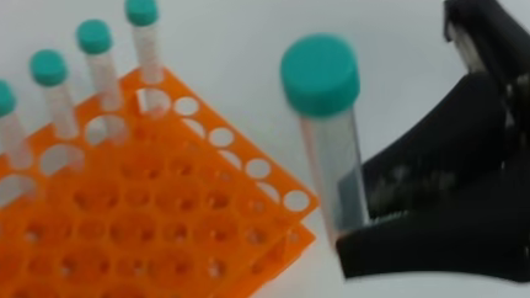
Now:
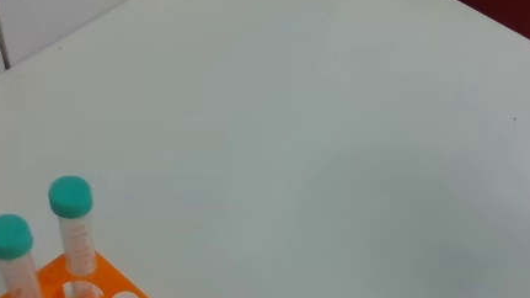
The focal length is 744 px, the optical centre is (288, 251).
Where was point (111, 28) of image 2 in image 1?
out of view
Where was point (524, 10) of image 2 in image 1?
out of view
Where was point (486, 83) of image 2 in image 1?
out of view
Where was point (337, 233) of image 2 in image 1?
[367, 67]
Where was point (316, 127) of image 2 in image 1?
out of view
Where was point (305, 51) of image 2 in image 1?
out of view
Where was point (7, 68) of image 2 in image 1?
out of view
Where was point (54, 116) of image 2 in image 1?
out of view
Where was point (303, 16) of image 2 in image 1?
out of view
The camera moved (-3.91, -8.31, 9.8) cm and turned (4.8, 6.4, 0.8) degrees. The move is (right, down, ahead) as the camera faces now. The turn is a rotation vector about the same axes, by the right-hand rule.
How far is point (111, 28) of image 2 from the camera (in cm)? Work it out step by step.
Same point in image 1: out of view, so can't triangulate
Depth ~ 58.3 cm
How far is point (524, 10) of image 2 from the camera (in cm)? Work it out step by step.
Same point in image 1: out of view, so can't triangulate
Depth ~ 101.1 cm
